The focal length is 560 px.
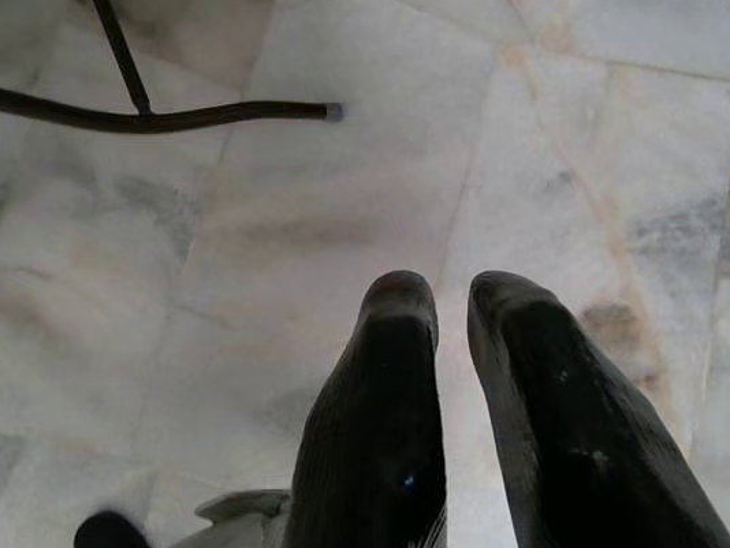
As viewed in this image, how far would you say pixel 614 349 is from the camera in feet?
2.143

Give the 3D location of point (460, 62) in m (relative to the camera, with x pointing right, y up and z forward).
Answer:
(0.133, 0.294, 0.748)

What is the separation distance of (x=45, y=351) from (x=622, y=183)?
785 mm

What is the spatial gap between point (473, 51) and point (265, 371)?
0.514m

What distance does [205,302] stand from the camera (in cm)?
73.3

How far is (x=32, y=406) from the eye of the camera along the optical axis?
2.427 feet

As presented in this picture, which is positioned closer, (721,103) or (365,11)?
(721,103)

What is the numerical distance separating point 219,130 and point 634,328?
2.014 feet

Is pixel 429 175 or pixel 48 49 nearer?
pixel 429 175

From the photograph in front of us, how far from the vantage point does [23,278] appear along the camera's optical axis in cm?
78.4

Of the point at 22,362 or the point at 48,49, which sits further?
the point at 48,49

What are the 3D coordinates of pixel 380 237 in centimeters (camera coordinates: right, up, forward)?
(2.2, 4.7, 71.6)

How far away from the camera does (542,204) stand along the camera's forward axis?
0.694 metres

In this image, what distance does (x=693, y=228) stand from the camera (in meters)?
0.664

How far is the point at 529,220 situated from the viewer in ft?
2.269

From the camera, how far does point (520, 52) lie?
0.738 meters

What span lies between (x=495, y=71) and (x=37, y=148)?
26.72 inches

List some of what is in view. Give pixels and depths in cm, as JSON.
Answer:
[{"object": "pale marble floor", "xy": [596, 105], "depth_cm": 70.8}]
